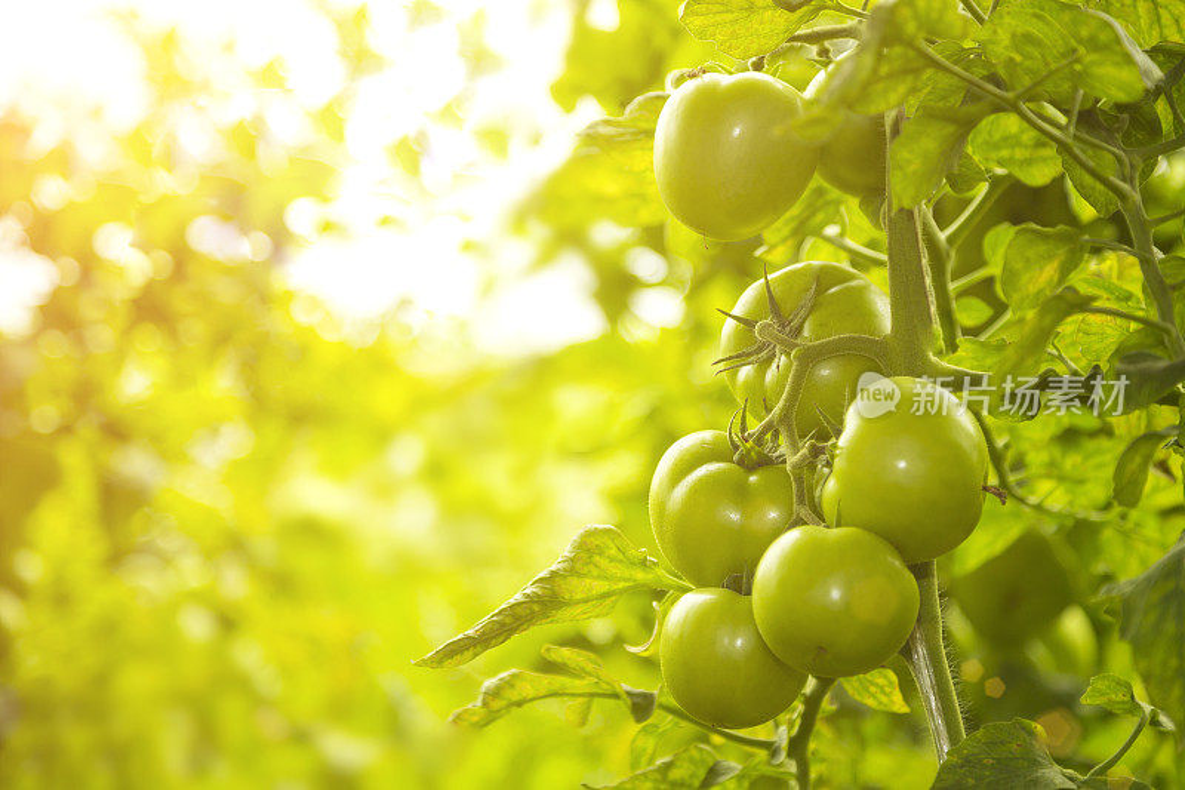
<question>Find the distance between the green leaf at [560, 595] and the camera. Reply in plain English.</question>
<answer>The estimated depth of the green leaf at [560, 595] from the camera is 27.5 in.</answer>
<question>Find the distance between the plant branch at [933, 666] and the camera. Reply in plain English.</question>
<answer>The estimated depth of the plant branch at [933, 666] from the camera is 25.7 in.</answer>
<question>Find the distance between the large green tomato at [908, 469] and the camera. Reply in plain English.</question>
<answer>The estimated depth of the large green tomato at [908, 469] from the camera is 23.5 in.</answer>
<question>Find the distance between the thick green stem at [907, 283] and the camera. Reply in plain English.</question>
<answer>The estimated depth of the thick green stem at [907, 283] from the camera is 25.2 in.</answer>
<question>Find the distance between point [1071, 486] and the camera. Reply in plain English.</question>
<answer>The estimated depth of point [1071, 486] from the camera is 32.8 in.</answer>
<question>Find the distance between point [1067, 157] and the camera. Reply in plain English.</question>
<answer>The estimated depth of point [1067, 157] from the camera is 24.1 in.</answer>
